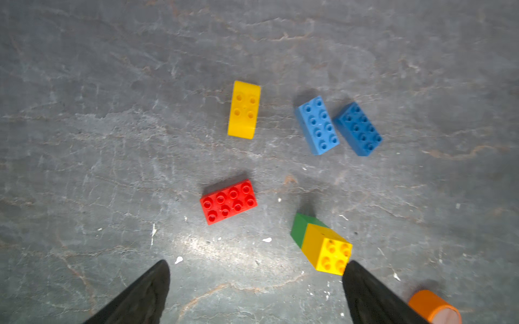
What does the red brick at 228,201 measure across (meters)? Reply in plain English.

The true width of the red brick at 228,201 is 0.033 meters.

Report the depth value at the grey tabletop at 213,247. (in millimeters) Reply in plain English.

The grey tabletop at 213,247 sits 237 millimeters from the camera.

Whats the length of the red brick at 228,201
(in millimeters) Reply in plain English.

The longest measurement of the red brick at 228,201 is around 63 millimeters.

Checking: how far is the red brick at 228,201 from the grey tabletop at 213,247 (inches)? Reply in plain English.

From the red brick at 228,201 to the grey tabletop at 213,247 it is 2.6 inches.

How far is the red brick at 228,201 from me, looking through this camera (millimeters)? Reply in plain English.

The red brick at 228,201 sits 217 millimeters from the camera.

